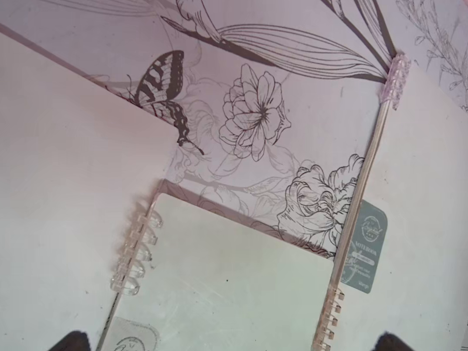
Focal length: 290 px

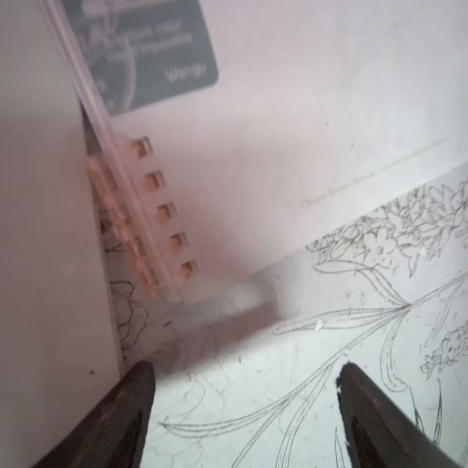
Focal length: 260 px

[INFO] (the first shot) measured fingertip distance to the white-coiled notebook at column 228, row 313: 116mm
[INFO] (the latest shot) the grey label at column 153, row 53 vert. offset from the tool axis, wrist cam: up by 96mm
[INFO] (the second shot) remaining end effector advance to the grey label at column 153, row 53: 26mm
